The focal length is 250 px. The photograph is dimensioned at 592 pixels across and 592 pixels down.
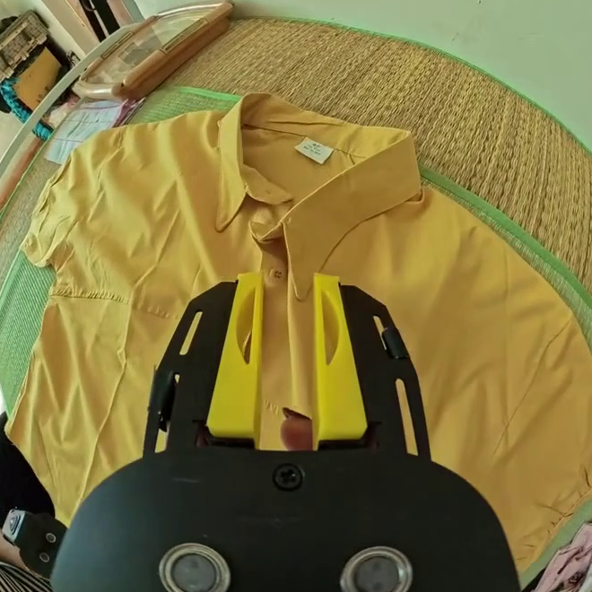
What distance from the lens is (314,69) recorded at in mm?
285

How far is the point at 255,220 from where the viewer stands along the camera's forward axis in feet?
0.79

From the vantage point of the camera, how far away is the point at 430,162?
235mm

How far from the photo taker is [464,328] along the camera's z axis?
0.618 ft

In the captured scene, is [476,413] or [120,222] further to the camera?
[120,222]

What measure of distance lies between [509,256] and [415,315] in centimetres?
12.4

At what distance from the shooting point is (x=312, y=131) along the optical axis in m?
0.25

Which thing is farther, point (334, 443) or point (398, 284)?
point (398, 284)

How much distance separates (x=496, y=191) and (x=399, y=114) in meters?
0.15

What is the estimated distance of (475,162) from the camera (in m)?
0.22

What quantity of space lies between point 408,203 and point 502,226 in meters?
0.11

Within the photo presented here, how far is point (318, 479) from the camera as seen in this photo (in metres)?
0.05

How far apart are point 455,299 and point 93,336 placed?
0.40m

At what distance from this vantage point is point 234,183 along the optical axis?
9.57 inches

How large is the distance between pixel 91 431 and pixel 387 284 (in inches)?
15.52

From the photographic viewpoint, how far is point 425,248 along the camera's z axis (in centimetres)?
20.8

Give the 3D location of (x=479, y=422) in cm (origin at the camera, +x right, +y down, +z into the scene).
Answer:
(16.9, 11.9, 18.0)

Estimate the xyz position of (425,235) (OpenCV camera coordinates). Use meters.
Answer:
(0.120, -0.055, 0.211)

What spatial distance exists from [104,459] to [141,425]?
9.7 centimetres

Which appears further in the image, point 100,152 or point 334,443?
point 100,152

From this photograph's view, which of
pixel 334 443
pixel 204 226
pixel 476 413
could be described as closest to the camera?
pixel 334 443

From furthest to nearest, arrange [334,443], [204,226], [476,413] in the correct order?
[204,226], [476,413], [334,443]

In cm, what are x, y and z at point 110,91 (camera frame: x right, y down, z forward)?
(-34.8, -37.8, 29.3)
